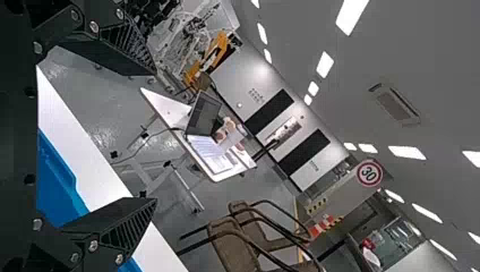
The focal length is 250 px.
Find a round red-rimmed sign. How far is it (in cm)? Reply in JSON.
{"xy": [369, 170], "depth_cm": 447.9}
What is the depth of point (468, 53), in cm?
219.2
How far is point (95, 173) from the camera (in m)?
0.451
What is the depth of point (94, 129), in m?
1.957
